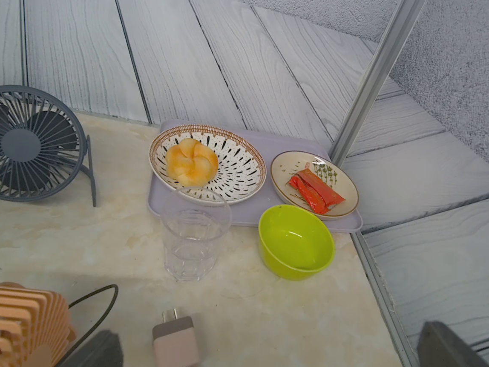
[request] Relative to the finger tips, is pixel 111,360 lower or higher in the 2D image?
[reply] Lower
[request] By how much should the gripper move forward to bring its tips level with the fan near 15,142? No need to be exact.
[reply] 24 cm
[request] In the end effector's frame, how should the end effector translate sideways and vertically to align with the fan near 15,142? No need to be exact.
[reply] Left by 28 cm, down by 3 cm
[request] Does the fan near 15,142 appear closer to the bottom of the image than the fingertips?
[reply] No
